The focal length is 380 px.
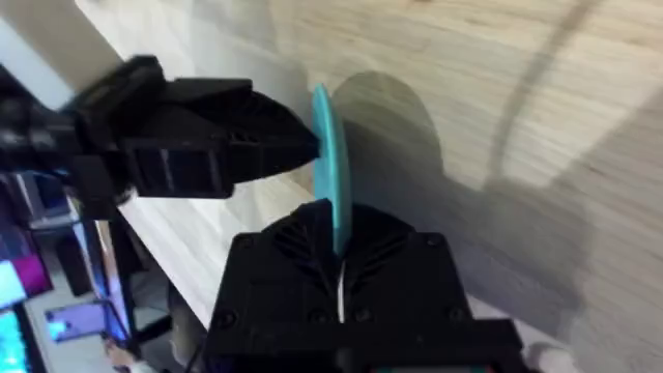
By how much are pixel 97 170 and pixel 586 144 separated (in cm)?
22.2

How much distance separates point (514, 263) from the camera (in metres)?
0.184

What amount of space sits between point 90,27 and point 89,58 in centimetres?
2.2

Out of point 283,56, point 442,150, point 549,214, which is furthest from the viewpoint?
point 283,56

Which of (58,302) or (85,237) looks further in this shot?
(58,302)

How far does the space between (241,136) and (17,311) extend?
113.92 inches

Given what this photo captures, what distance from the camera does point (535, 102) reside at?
156 millimetres

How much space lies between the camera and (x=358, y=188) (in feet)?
0.809

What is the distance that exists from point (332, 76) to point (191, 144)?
0.096m

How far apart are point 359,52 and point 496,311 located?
159 mm

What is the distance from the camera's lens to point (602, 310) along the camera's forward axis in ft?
0.527

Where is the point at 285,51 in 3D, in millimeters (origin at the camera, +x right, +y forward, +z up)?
(-35, 261, 90)

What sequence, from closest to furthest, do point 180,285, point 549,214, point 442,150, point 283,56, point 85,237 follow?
point 549,214 < point 442,150 < point 283,56 < point 180,285 < point 85,237

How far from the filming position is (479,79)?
17.0 cm

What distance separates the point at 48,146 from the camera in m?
0.212

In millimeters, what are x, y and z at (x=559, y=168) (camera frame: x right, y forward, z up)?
(93, 157, 5)

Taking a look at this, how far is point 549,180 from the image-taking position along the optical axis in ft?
0.529

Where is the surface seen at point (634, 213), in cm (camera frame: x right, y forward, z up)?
(11.2, 14.3, -1.2)

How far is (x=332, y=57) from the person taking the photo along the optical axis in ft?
0.758

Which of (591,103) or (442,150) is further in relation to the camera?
(442,150)

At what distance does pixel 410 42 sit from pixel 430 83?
2.3cm

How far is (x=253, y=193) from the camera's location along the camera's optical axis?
35.1 centimetres

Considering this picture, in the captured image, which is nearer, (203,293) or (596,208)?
(596,208)
